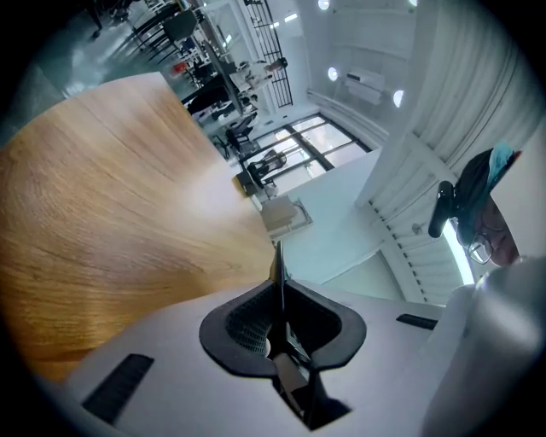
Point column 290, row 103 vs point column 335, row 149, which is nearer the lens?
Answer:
point column 335, row 149
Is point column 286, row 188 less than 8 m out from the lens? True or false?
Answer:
true
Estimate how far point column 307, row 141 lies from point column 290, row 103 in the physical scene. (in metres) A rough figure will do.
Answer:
2.5 m
